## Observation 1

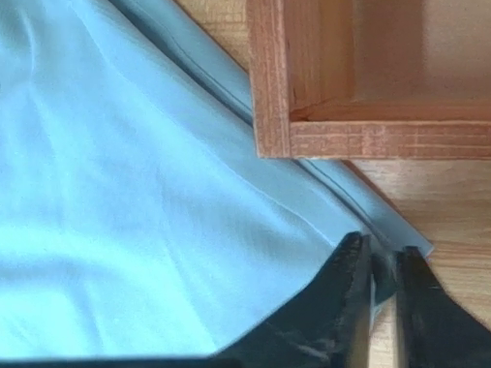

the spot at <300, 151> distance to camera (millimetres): 107
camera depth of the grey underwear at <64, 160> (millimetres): 186
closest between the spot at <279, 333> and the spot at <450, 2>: spot at <279, 333>
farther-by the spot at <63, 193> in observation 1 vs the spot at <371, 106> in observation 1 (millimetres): 60
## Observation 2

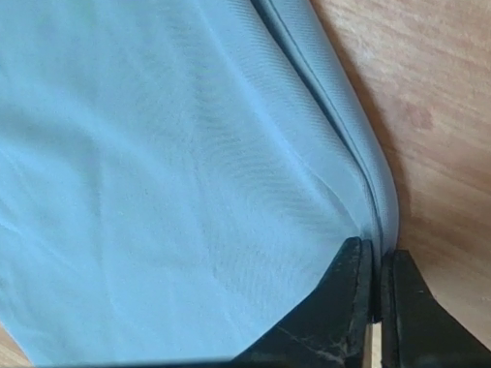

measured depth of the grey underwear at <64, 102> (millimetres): 181
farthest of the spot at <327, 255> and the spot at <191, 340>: spot at <191, 340>
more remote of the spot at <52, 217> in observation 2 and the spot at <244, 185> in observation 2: spot at <52, 217> in observation 2
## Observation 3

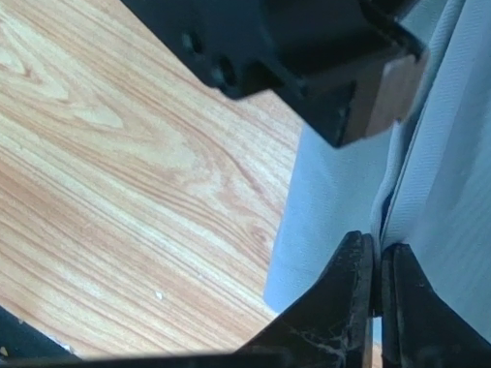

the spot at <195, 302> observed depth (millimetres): 199
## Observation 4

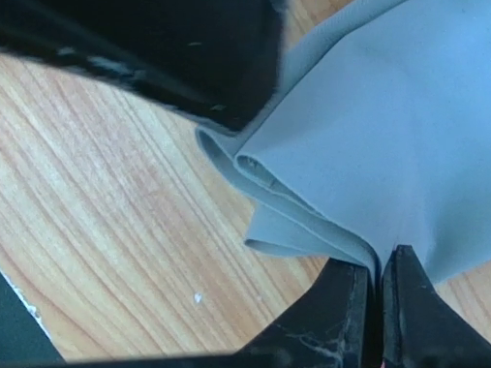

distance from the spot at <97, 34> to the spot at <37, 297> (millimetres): 123
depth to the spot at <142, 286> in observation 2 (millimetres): 192
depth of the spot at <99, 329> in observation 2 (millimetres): 208
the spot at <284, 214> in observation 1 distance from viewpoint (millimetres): 162
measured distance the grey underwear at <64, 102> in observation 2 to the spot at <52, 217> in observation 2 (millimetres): 38
